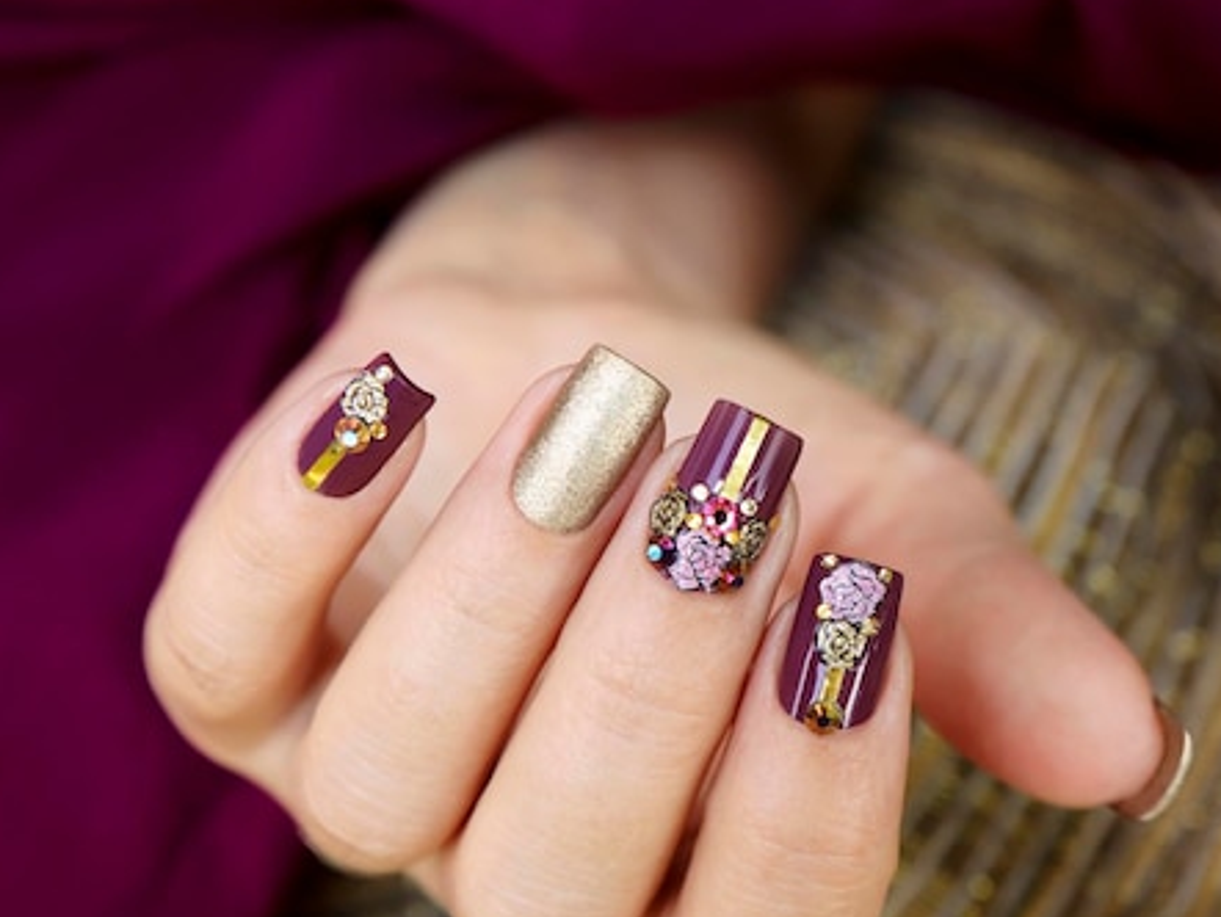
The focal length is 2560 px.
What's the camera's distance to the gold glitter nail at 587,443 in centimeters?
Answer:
23.5
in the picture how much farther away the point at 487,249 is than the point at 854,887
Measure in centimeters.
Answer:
6.3
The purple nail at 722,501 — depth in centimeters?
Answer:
23.2
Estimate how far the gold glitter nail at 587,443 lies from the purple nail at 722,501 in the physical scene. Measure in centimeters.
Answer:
1.4
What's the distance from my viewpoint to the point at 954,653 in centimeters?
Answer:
25.3
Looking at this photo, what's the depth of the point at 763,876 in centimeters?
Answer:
23.8
